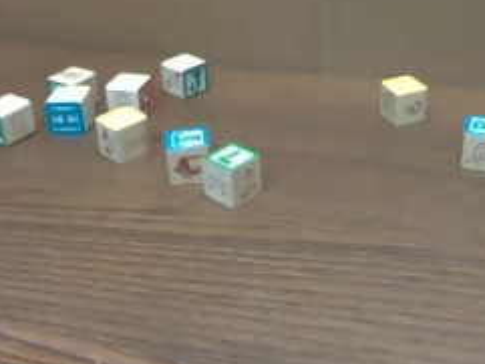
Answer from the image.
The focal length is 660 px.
<question>Give the depth of the white cube at column 230, row 169 relative to the camera. Reply in plain English.</question>
<answer>The white cube at column 230, row 169 sits about 43.5 centimeters away.</answer>
<question>Check whether the width of the white cube at column 230, row 169 is under 2 centimeters. Yes or no?</question>
<answer>no</answer>
